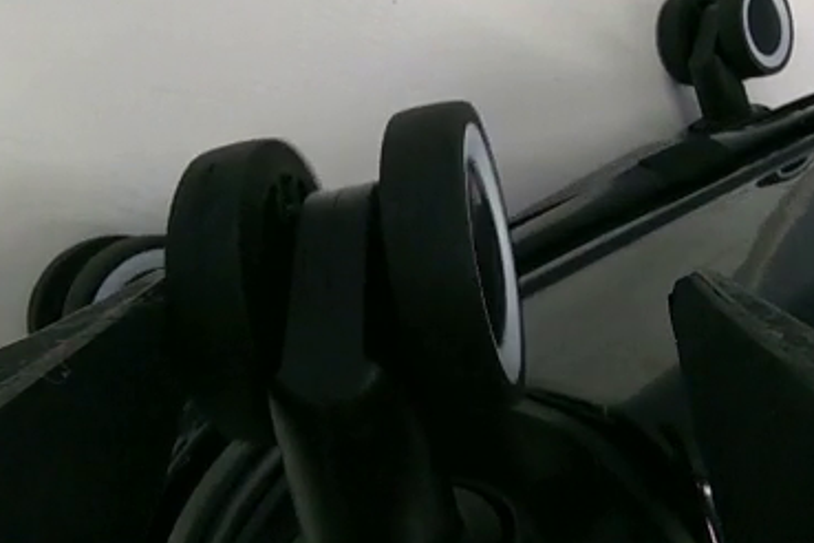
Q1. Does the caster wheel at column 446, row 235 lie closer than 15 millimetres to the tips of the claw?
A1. No

